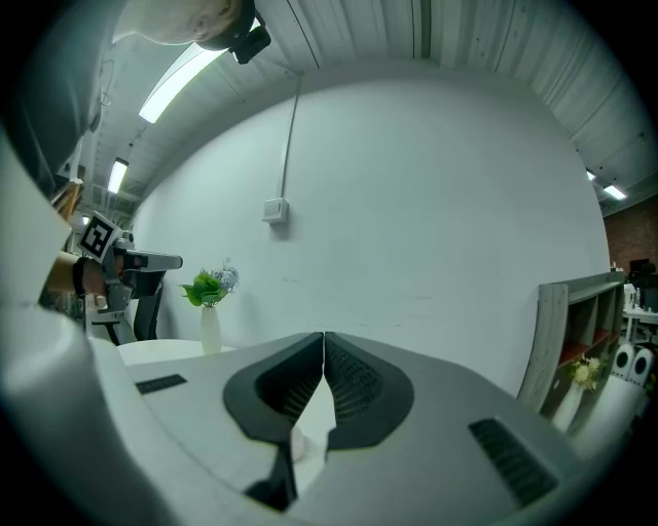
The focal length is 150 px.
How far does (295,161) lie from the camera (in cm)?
61.2

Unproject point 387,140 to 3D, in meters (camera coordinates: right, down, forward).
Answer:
(0.227, -0.478, 0.507)

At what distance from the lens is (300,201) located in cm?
57.9

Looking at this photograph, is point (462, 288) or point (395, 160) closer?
point (462, 288)

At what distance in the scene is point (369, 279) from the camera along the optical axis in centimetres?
47.6

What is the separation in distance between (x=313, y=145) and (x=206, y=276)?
2.210 feet

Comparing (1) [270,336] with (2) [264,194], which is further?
(2) [264,194]

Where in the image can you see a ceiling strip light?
[181,84]

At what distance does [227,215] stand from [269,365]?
0.858 m

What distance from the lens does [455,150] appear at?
426 mm

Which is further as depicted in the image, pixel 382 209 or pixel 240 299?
pixel 240 299

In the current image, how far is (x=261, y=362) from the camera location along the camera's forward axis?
64 mm

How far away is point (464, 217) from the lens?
0.407 metres

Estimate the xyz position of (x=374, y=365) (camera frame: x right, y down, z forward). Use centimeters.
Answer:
(2.1, 5.0, 6.4)

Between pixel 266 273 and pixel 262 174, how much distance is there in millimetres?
484

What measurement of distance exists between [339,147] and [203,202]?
89.6 centimetres

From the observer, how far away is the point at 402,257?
45.5cm

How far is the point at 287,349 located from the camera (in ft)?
0.260
